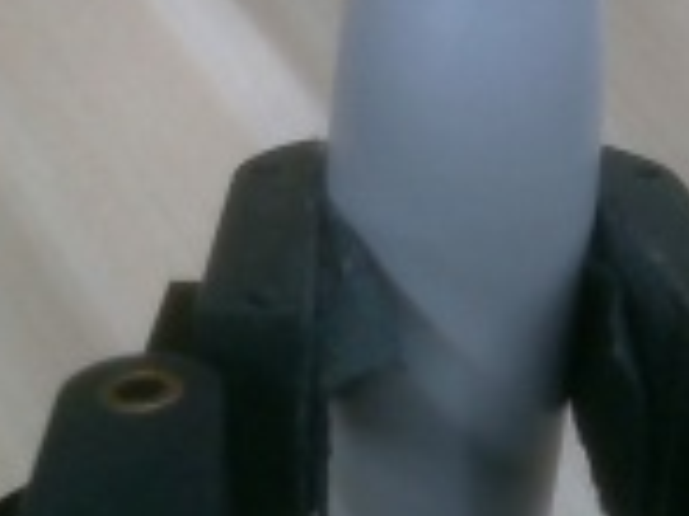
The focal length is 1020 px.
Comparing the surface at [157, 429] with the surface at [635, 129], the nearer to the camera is the surface at [157, 429].
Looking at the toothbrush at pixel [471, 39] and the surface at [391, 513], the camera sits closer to the toothbrush at pixel [471, 39].
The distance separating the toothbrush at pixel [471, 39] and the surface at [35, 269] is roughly 17.2 cm.
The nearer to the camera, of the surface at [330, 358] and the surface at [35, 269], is the surface at [330, 358].
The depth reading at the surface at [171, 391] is 7.1 cm.
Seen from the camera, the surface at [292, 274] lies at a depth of 7.8 cm.
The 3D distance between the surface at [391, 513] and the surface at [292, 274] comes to 3.1 cm.
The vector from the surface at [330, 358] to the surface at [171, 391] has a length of 2.0 cm.
